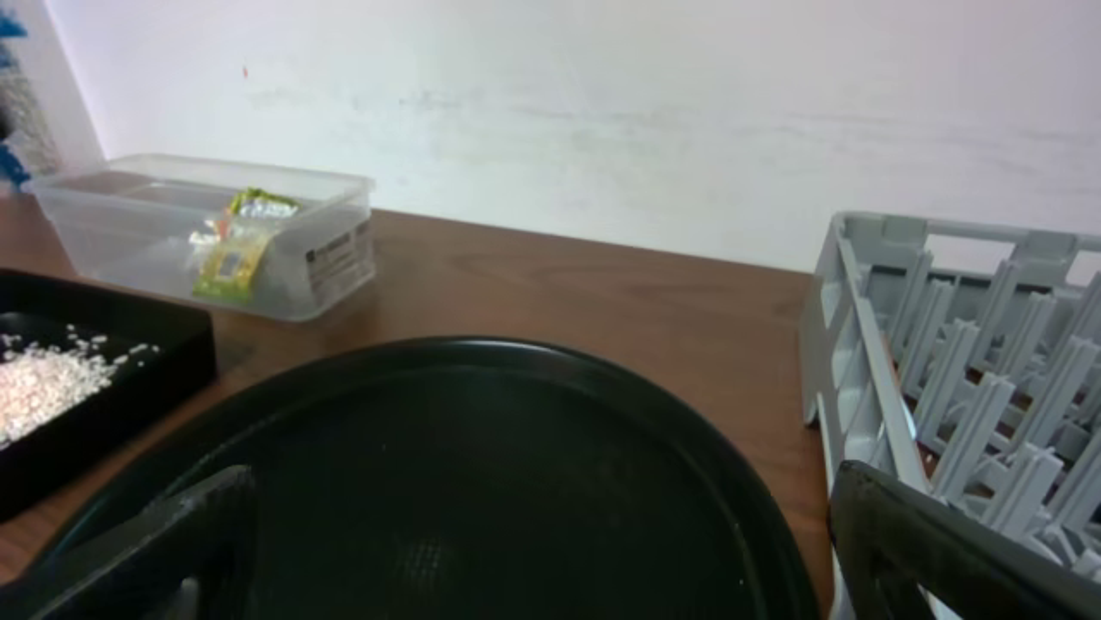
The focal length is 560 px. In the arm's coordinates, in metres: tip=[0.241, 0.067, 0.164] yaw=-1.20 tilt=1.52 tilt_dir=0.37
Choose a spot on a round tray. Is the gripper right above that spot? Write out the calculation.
Round tray: pixel (494, 483)
Where the gripper would land: below the picture
Error right in the picture ≈ -0.034 m
Error up in the picture ≈ 0.174 m
Picture right, in the arm's axes = (cos(yaw), sin(yaw)) = (cos(-1.20), sin(-1.20)) = (0.362, -0.932)
Picture up, in the arm's axes = (-sin(yaw), cos(yaw)) = (0.932, 0.362)
Move = error right × picture right + error up × picture up = -0.034 × (0.362, -0.932) + 0.174 × (0.932, 0.362) = (0.150, 0.095) m
New position = tip + move = (0.241, 0.067) + (0.150, 0.095) = (0.391, 0.162) m
Distance to move = √(0.150² + 0.095²) = 0.178 m
Lined up (within 0.02 m)? 0.178 ≥ 0.02, so no
